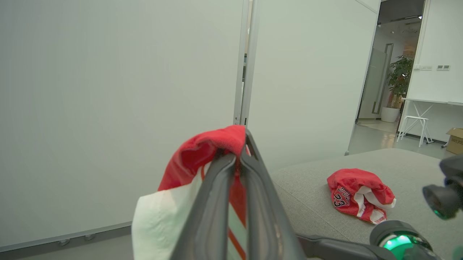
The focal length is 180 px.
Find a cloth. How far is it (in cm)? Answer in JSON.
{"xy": [362, 196], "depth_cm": 44.3}
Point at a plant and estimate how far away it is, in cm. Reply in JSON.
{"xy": [399, 76], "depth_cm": 387.9}
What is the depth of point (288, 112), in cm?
97.0
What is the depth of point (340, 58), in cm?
105.7
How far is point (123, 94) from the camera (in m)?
0.594
